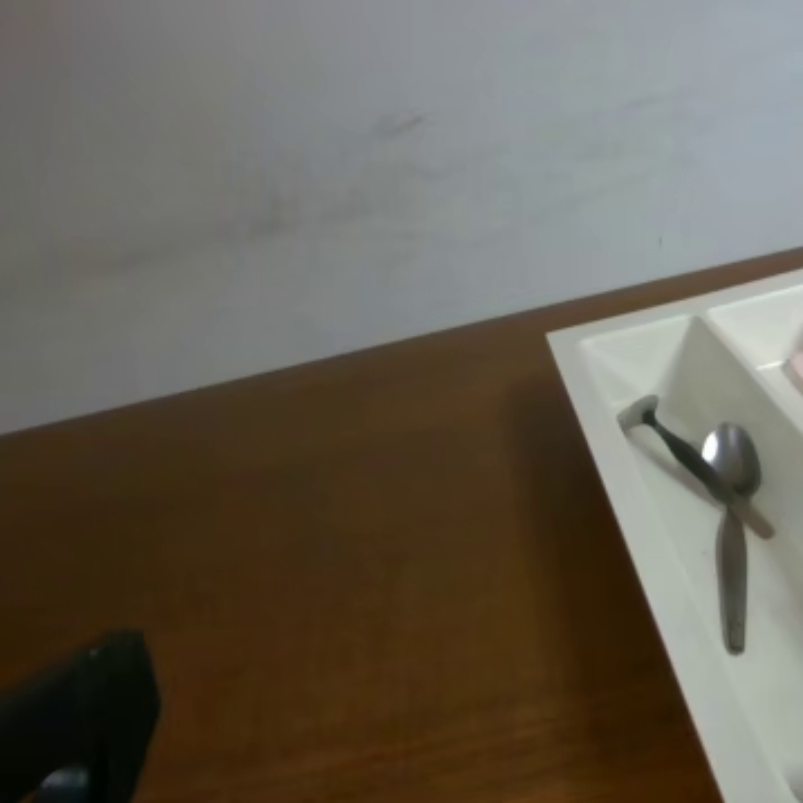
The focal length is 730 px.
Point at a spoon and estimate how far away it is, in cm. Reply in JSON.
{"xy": [723, 467], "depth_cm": 36.9}
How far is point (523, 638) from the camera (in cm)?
32.0
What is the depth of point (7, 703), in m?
0.07
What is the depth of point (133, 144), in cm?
54.8
